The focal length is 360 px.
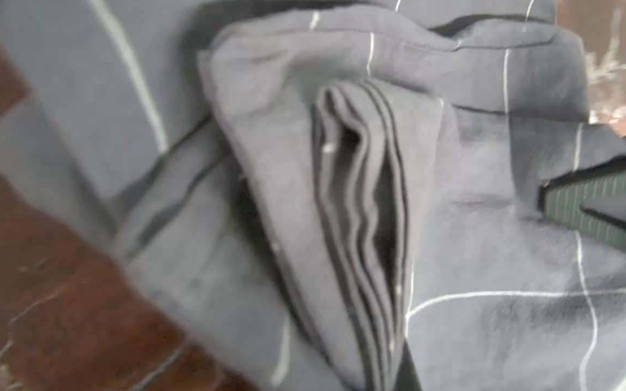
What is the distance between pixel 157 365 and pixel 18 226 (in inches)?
2.00

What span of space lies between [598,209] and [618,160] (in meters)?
0.023

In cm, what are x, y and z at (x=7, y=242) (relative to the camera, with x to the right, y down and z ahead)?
(-7.2, 0.9, 10.2)

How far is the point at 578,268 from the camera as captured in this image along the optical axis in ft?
0.521

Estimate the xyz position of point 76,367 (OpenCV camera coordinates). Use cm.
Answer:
(-6.0, 4.1, 11.2)

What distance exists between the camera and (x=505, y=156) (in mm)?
148

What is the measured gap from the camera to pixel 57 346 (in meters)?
0.109

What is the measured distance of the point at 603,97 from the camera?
0.792 feet

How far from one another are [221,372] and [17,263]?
6.3 centimetres

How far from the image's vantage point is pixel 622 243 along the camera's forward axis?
15.0cm

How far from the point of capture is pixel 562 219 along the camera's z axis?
0.152 metres

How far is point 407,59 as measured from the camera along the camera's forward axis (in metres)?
0.132

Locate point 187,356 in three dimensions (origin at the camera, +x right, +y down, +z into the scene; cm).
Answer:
(-3.7, 4.4, 12.4)

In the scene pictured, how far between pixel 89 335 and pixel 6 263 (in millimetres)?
26

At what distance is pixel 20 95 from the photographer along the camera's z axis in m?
0.098

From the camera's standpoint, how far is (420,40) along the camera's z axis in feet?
0.443

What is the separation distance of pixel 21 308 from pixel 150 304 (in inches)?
1.09

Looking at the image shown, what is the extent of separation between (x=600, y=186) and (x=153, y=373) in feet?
0.590
